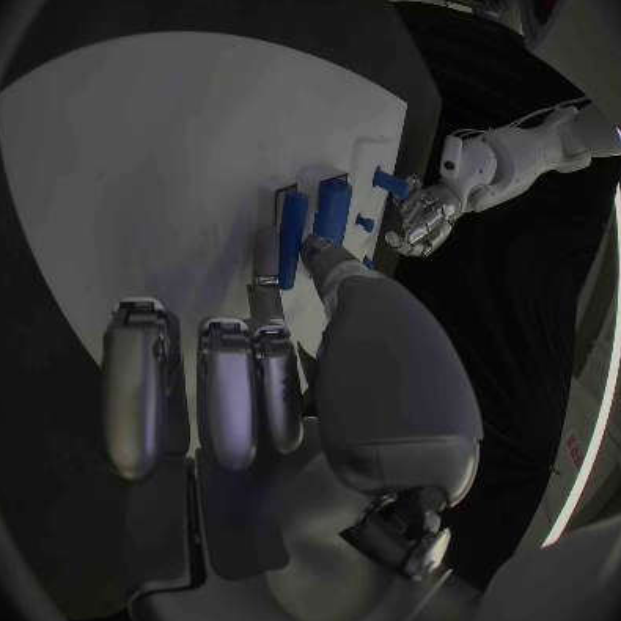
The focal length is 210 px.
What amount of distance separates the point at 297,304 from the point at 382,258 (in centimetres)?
31.3

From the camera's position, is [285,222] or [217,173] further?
[285,222]

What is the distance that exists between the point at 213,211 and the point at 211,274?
0.03m

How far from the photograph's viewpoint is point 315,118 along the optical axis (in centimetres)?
12.2

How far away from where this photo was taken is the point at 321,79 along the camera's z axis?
109 millimetres

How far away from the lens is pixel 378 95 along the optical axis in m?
0.17

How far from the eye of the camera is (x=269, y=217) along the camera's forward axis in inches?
4.86

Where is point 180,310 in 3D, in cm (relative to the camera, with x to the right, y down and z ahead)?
(-7.2, 0.1, 10.3)

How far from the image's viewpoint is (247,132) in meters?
0.09

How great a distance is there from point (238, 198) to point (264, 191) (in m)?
0.02

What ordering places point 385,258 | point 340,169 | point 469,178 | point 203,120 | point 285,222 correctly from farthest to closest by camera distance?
point 385,258
point 469,178
point 340,169
point 285,222
point 203,120

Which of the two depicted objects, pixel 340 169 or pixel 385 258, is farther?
pixel 385 258

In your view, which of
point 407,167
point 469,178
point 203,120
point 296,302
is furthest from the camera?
point 407,167

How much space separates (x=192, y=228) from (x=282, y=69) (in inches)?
3.40

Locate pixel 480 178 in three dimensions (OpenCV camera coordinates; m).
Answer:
(0.299, -0.180, 0.270)

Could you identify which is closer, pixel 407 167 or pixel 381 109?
pixel 381 109

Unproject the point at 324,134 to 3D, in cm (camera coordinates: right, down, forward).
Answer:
(1.2, -10.7, 13.8)

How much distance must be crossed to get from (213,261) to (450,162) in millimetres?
404

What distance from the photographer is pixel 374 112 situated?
179mm

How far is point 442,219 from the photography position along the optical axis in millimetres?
308

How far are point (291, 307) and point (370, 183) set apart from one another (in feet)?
0.48

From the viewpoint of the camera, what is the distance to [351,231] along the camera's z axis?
0.24 metres

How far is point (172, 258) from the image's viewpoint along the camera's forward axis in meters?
0.09
